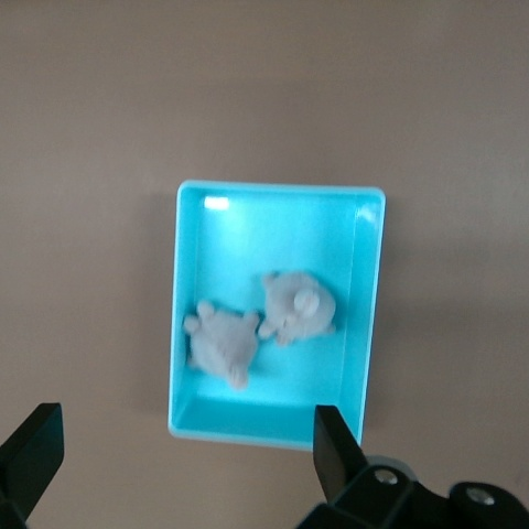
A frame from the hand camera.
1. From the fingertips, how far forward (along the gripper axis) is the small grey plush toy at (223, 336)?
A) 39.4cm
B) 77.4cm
A
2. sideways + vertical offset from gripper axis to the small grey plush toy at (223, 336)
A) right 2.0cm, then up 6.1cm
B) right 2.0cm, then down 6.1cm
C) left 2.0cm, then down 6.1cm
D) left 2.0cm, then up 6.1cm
B
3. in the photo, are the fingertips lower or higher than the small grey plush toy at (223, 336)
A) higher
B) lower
B
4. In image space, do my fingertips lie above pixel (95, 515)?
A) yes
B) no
A
